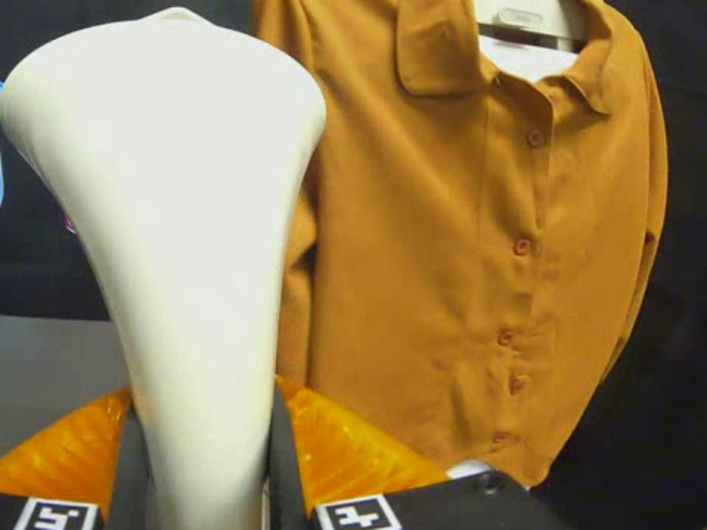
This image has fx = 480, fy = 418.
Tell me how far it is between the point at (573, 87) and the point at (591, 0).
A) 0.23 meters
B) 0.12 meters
B) 0.12 meters
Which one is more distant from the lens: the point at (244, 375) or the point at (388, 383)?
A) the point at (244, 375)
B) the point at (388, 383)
B) the point at (388, 383)
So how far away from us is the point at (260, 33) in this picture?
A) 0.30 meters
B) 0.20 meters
A) 0.30 meters
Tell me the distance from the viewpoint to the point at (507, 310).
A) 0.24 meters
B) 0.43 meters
B) 0.43 meters
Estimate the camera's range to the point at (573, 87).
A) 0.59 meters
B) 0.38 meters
B) 0.38 meters
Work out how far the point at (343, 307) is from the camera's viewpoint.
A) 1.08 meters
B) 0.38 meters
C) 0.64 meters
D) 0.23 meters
B) 0.38 meters
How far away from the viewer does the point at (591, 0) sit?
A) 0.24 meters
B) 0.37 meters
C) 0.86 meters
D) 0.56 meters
B) 0.37 meters
